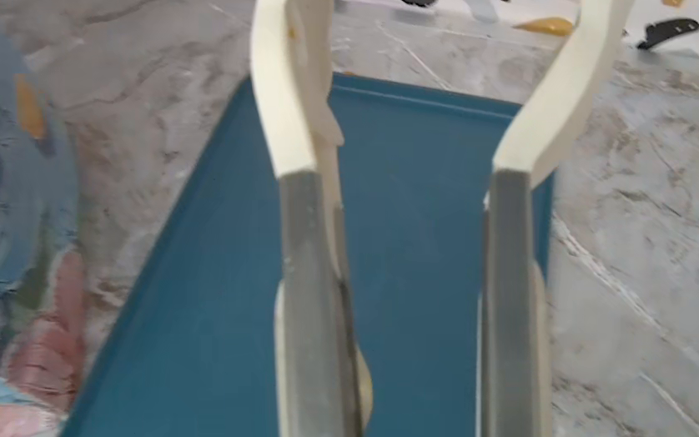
> How much distance lies between the spot at [82, 116] and the spot at [674, 103], point to point in meters? Just the number.
0.505
> Depth estimate for the spot at [82, 116], please. (in meters) Just the number.
0.505
> How far back from the lens is the spot at [172, 27] in meters? Just the number.
0.557
> Measure the straight-line distance from the spot at [67, 43] to the spot at [172, 27]. (in meters) Just the number.
0.092
> For my depth test, please say which of the spot at [674, 103] and the spot at [359, 15] is the farther object.
spot at [359, 15]
> Quick one: the spot at [123, 29] or the spot at [592, 208], which is farther out from the camera?
spot at [123, 29]
